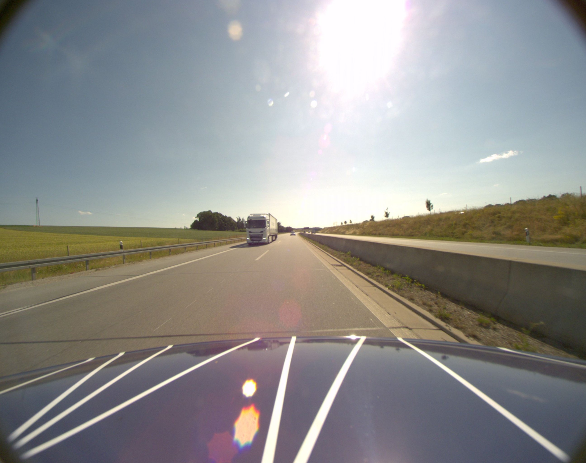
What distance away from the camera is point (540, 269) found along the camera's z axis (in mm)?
6473

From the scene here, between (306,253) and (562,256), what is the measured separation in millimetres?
12105

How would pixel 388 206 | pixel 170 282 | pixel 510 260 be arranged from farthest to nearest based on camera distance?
pixel 388 206 → pixel 510 260 → pixel 170 282

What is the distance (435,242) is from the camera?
18.7 m

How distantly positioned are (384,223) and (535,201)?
29.1 m

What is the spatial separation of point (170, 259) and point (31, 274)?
601 centimetres

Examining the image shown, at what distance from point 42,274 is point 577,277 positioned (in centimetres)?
2059

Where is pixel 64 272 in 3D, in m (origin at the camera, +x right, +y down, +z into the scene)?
(-11.45, 1.94, 10.26)

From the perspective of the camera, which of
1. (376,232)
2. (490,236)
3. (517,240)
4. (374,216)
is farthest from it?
(374,216)

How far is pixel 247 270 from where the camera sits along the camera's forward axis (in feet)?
29.4

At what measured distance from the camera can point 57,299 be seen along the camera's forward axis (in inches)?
225

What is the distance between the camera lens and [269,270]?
29.6 ft

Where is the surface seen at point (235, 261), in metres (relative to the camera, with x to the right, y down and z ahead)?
(-3.39, 1.60, 11.84)

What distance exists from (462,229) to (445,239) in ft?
16.6

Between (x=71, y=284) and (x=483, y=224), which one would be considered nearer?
(x=71, y=284)

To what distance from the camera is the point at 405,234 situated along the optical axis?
34644 millimetres

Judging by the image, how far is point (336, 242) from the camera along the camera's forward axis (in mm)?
15355

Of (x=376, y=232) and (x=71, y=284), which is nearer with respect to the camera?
(x=71, y=284)

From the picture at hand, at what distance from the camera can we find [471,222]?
24081 mm

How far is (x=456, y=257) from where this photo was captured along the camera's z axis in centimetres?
928

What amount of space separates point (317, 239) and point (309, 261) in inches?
638

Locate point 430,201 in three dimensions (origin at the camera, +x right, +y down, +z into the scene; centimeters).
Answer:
(2914, -691, 4402)

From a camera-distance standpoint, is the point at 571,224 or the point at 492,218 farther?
the point at 492,218
